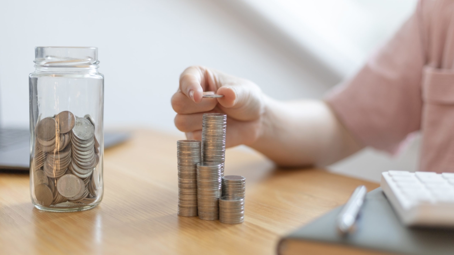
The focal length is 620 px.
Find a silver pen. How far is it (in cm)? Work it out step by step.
Position in the image: (351, 210)
Edges: (340, 232), (363, 185)
Apparent size = √((363 - 340)² + (232 - 185)²) = 52 px
Physical size ≈ 4.5 cm
Depth = focal length × physical size / apparent size = 620 × 4.5 / 52 = 53.7 cm
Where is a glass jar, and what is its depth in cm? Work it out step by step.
Position in the image: (66, 129)
Edges: (65, 210), (66, 48)
Apparent size = √((66 - 65)² + (210 - 48)²) = 162 px
Physical size ≈ 16.2 cm
Depth = focal length × physical size / apparent size = 620 × 16.2 / 162 = 62.0 cm
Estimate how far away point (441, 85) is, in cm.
88.9
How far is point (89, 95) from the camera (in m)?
0.63
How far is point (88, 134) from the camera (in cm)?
61.3
